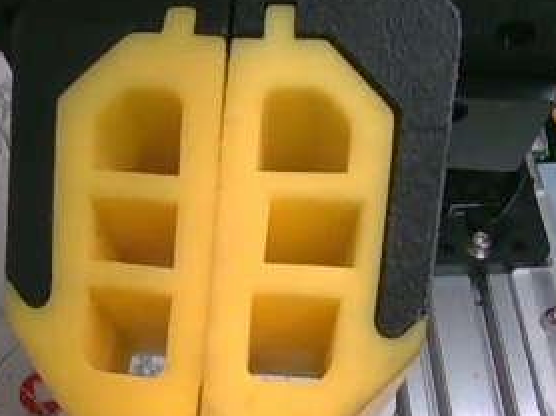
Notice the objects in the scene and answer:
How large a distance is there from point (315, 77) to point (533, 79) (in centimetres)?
5.6

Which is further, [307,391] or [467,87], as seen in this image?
[467,87]

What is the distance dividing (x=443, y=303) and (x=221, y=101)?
0.33 m

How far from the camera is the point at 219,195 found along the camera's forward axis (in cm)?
9.3

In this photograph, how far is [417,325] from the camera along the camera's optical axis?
0.09 meters

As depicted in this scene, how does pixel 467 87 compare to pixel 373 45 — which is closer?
pixel 373 45

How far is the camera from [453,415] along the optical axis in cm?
36.2

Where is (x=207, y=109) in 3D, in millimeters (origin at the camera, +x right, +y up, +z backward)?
(-9, 12, -94)

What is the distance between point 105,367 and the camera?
0.321ft

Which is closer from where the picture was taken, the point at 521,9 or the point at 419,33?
the point at 419,33

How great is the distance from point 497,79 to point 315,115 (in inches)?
2.01

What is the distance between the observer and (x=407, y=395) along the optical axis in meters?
0.37

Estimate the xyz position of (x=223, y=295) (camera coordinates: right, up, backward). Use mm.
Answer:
(-7, -10, -91)

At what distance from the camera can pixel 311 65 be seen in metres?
0.10

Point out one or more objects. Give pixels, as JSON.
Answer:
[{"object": "tiny bright red key", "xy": [33, 397]}]

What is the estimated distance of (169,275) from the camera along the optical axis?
9.2cm

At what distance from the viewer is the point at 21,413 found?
0.36m

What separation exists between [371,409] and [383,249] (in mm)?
20
